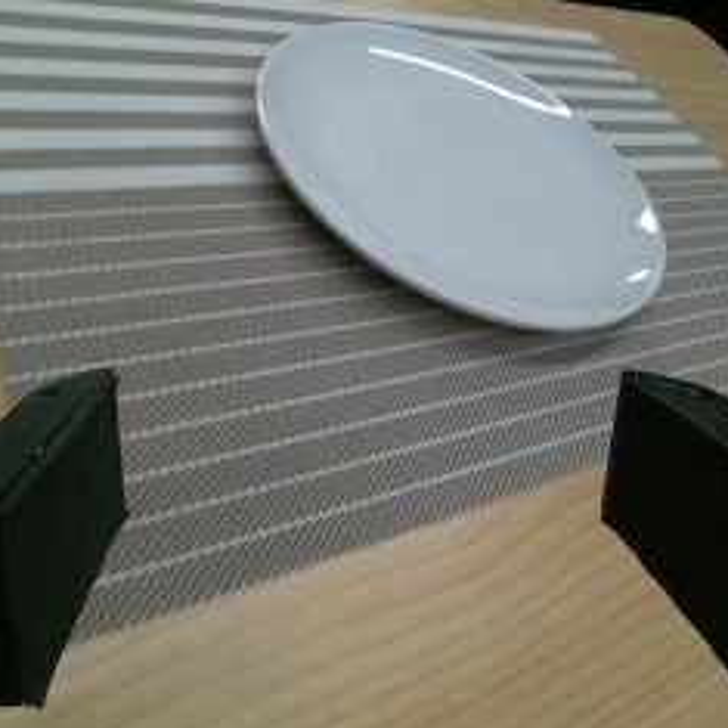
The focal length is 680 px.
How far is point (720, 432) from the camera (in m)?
0.077
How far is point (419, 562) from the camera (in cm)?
19.9
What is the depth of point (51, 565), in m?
0.075
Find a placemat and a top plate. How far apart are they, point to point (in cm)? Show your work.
Placemat: at (342, 410), depth: about 22.2 cm
Top plate: at (450, 168), depth: about 32.7 cm
Difference across the image: about 12.6 cm
Depth difference = 32.7 - 22.2 = 10.5 cm
Straight-line distance = sqrt(difference across the image^2 + depth difference^2) = sqrt(12.6^2 + 10.5^2) = 16.4 cm
